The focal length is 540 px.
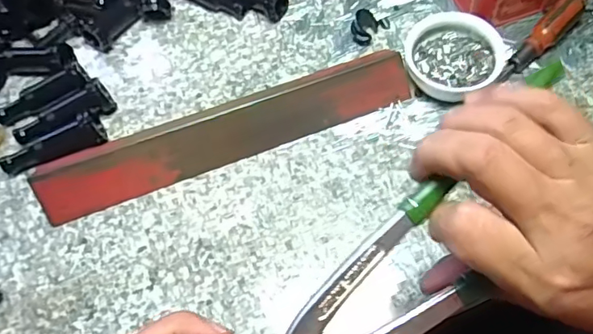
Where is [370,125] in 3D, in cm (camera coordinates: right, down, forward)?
(5.6, -3.1, 39.3)

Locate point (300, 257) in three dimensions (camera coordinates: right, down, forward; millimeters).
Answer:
(4, 59, 355)

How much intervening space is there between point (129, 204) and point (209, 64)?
0.409ft

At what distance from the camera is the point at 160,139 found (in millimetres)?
383

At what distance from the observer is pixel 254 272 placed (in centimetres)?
35.5

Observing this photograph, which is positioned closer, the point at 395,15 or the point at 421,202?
the point at 421,202

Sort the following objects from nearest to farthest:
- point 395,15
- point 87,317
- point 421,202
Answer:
point 421,202, point 87,317, point 395,15

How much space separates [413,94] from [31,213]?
0.909 feet

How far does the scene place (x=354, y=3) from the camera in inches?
17.81

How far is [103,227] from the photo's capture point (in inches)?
15.07

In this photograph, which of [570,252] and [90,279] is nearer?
[570,252]

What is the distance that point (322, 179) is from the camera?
0.379 m

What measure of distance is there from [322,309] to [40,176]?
24.2 centimetres

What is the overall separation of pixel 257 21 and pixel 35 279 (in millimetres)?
246

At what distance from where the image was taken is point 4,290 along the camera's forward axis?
37.0cm

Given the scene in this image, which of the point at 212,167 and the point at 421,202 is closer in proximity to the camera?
the point at 421,202

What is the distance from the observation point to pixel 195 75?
434mm

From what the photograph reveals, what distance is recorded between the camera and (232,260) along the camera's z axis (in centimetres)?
36.0

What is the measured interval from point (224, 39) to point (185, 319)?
0.278m

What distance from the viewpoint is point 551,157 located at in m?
0.191

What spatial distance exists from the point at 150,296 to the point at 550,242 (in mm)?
255

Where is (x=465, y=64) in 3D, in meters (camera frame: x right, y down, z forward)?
(0.130, -0.079, 0.398)

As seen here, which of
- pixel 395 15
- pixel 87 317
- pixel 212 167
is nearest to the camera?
pixel 87 317
